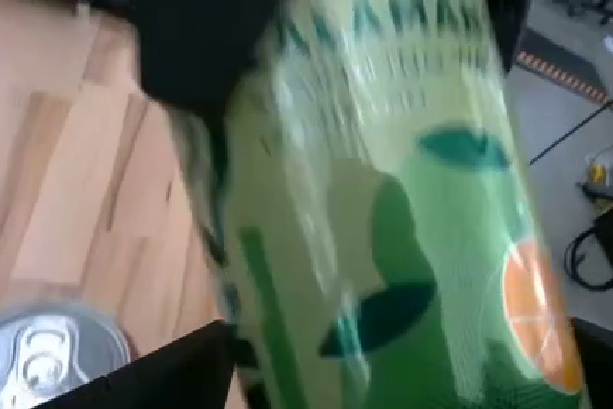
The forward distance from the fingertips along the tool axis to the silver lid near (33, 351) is 0.04 meters.
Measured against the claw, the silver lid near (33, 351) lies left.
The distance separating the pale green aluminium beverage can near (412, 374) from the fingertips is 0.04 meters.
